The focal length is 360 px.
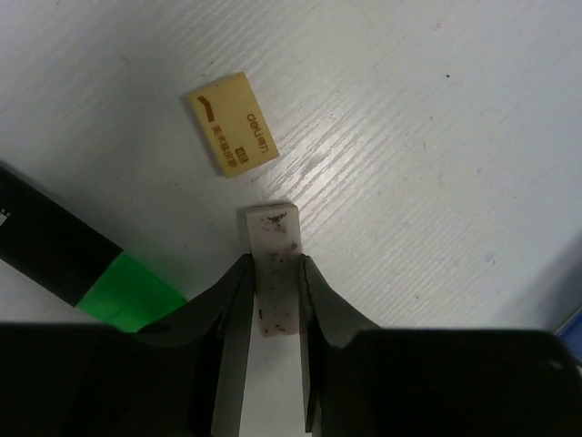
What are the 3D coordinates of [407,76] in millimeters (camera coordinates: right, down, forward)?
(48, -60, 145)

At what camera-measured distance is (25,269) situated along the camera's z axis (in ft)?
0.405

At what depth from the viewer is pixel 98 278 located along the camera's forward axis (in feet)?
0.411

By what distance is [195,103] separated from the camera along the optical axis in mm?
122

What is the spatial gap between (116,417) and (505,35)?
0.184 metres

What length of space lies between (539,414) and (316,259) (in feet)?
0.415

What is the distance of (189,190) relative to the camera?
13.9 centimetres

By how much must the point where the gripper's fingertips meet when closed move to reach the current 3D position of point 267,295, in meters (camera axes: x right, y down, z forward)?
(-0.003, 0.012, -0.004)

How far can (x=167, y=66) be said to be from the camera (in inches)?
5.03

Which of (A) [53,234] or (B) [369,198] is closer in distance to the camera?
(A) [53,234]

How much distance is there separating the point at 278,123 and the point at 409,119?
5.6 centimetres

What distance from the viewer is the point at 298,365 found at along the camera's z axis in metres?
0.166

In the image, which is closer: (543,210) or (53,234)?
(53,234)

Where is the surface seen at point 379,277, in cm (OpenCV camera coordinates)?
(4.0, 2.4, 16.3)

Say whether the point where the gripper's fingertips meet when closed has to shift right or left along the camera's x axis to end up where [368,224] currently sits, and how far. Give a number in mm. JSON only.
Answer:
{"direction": "right", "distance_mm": 40}

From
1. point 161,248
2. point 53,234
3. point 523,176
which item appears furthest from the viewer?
point 523,176

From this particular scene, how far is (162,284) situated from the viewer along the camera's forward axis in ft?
0.443

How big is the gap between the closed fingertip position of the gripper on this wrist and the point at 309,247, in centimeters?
1.6

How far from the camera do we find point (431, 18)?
14.1cm

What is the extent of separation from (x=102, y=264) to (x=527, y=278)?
0.639 ft

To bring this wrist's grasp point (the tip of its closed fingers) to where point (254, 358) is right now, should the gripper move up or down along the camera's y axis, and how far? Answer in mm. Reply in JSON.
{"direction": "down", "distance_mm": 44}

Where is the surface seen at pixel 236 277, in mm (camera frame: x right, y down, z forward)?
(-18, 17, 116)

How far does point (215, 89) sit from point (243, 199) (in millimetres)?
43

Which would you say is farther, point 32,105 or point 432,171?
point 432,171

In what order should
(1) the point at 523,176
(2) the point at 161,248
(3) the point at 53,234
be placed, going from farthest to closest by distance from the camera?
(1) the point at 523,176
(2) the point at 161,248
(3) the point at 53,234

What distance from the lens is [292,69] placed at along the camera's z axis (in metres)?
0.136
